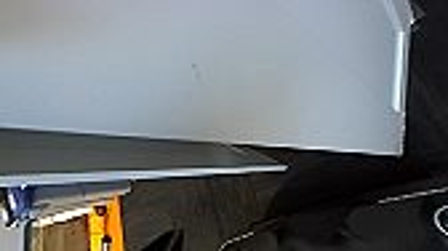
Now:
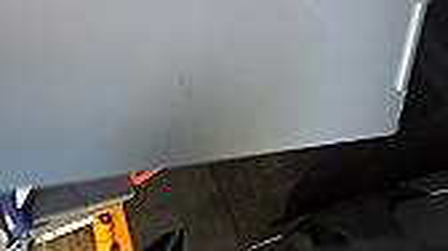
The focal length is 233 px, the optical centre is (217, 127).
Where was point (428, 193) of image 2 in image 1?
[377, 201]
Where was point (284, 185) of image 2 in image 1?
[266, 191]
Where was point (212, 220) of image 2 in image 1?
[198, 219]
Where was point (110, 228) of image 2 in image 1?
[104, 220]
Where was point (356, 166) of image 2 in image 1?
[331, 178]
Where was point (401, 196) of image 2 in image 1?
[357, 203]
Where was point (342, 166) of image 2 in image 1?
[320, 177]
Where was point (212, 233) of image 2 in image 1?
[197, 232]
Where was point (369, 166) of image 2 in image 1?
[343, 179]
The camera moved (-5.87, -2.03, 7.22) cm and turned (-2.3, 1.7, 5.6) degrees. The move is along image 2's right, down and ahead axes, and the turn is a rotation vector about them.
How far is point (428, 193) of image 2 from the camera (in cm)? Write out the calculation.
Same point in image 1: (377, 201)
Lens distortion: small
With the camera's turn undone = (377, 201) rotated by (2.3, -1.7, -5.6) degrees = (371, 174)
Shift in x = 371 - 428 = -57 px
Pixels from centre = 371 - 217 = 154 px
Depth = (focal length * move right - pixels from centre * move ahead) / shift = (233 * (-5.87) - 154 * 7.22) / (-57) = (-1367.71 - 1111.88) / (-57) = -2479.59 / (-57) = 43.5 cm
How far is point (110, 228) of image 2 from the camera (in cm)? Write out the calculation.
Same point in image 1: (104, 220)
Lens distortion: small
With the camera's turn undone = (104, 220) rotated by (2.3, -1.7, -5.6) degrees = (106, 221)
Shift in y = 221 - 228 = -7 px, too small to triangulate
Estimated depth ~ 191.1 cm
